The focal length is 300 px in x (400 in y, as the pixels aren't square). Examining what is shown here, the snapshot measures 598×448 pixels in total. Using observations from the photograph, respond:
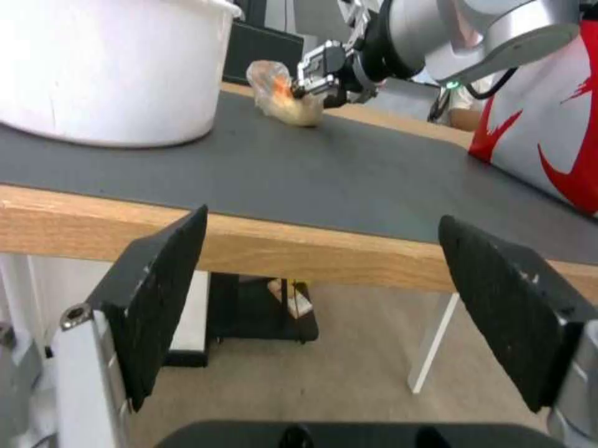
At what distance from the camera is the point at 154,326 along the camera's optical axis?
8.9cm

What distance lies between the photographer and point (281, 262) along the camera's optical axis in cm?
19.7

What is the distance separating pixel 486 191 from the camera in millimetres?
376

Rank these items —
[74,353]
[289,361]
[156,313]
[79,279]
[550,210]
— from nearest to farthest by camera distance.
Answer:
[74,353] → [156,313] → [550,210] → [79,279] → [289,361]

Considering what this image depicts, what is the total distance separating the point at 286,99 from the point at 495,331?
354 mm

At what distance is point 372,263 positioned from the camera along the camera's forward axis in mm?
209

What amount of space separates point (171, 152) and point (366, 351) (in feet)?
3.983

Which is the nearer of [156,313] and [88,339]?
[88,339]

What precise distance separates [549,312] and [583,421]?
18mm

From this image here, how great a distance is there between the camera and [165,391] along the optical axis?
3.257 feet

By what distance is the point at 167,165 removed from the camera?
9.20 inches

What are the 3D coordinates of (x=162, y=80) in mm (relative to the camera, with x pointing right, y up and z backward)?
(-101, 82, -225)

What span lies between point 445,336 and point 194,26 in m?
1.599

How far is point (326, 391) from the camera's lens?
43.74 inches

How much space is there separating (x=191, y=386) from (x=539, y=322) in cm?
110.7

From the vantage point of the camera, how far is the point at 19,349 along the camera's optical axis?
2.78 inches

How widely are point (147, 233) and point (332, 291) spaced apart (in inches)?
57.24

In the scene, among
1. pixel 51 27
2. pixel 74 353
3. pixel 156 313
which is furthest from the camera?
pixel 51 27

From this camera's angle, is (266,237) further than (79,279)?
No

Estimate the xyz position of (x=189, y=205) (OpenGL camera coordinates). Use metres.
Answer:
(-0.069, 0.010, -0.193)

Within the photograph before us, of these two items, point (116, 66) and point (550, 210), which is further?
point (550, 210)

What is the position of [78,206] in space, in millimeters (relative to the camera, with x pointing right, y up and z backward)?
(-125, 9, -171)

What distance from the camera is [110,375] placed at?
71mm
